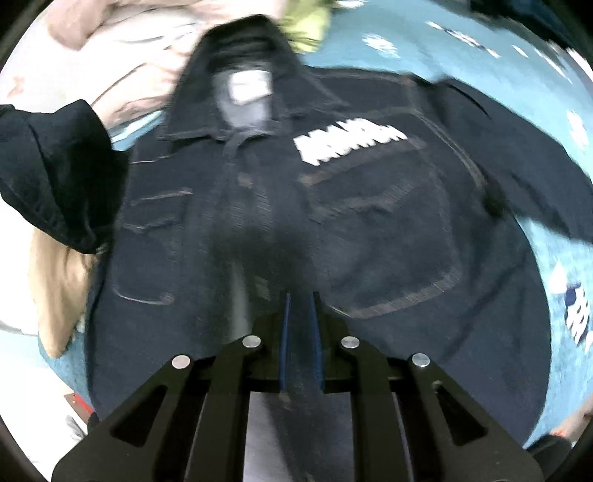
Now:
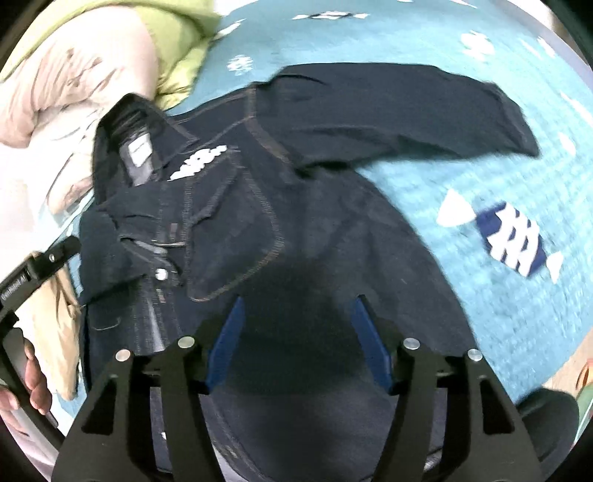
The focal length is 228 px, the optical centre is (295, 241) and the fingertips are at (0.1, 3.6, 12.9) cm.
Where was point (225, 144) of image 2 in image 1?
[400, 131]
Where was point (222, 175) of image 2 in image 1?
[412, 168]
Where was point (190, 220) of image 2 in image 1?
[354, 204]
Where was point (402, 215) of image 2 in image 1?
[539, 273]
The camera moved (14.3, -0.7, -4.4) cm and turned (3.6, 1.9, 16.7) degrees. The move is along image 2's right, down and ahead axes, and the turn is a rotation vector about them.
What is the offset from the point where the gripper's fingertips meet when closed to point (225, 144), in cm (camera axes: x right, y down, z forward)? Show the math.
Same point in image 1: (400, 131)
Lens distortion: too large to triangulate
Estimated depth: about 23.8 cm
Right of the camera: about -8.1 cm
Down from the camera: about -11.2 cm
Offset = (right, down, depth) - fingertips = (-8.1, -11.2, 23.8) - (0.1, 3.6, 12.9) = (-8.2, -14.8, 10.9) cm
Between the fingers? no
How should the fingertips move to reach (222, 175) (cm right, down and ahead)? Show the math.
Same point in image 1: (412, 168)
Lens distortion: too large to triangulate
Estimated depth: about 22.2 cm
Right of the camera: about -7.6 cm
Down from the camera: about -6.9 cm
Offset = (right, down, depth) - fingertips = (-7.6, -6.9, 22.2) - (0.1, 3.6, 12.9) = (-7.7, -10.5, 9.3) cm
Between the fingers? no
